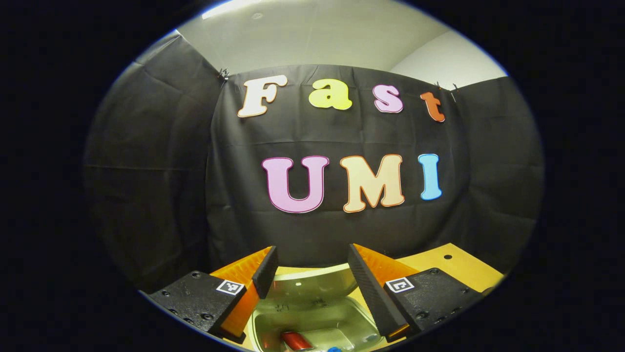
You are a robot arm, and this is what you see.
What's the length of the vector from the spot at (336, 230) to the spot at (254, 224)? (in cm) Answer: ~38.1 cm.
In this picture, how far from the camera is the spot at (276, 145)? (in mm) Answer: ~638 mm.
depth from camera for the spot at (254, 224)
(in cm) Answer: ~65.9 cm.
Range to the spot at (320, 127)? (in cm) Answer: ~64.5 cm.
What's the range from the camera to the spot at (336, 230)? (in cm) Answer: ~66.6 cm.
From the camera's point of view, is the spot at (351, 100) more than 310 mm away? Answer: Yep.
